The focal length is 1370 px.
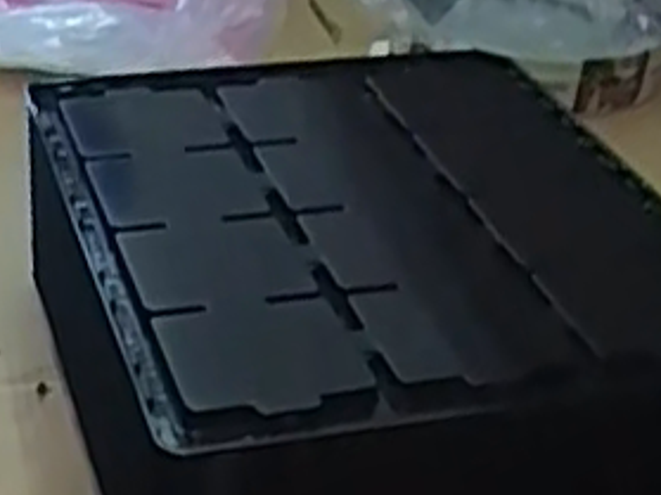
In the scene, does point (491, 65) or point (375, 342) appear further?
point (491, 65)

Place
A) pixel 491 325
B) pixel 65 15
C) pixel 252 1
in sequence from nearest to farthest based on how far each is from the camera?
pixel 491 325 < pixel 65 15 < pixel 252 1

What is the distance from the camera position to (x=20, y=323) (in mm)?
999

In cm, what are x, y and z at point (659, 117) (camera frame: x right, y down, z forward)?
(29.4, -11.6, 128.6)

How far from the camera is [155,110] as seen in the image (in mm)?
890

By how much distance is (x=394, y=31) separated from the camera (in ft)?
4.256

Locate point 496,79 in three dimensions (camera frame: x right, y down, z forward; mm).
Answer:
(114, -117, 986)

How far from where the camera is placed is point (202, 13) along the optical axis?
1.305 m

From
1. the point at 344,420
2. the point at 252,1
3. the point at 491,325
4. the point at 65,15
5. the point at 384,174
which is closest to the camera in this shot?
the point at 344,420

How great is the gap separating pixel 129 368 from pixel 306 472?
10.5 cm

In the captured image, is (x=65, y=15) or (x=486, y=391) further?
(x=65, y=15)

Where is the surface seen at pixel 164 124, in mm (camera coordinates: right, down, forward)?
(-105, -78, 862)

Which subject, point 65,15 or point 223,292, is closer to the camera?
point 223,292

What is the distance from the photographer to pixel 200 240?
0.754 meters

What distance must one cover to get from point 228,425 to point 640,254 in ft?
0.961

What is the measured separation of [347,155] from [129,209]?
0.160 m

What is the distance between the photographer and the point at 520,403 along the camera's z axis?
65.8 centimetres

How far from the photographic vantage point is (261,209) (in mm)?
789

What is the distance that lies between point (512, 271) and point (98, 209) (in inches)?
9.29

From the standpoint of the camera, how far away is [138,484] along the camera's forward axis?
60.2cm

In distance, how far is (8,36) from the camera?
1.204m

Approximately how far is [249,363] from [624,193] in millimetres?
311

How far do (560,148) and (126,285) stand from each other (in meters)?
0.327
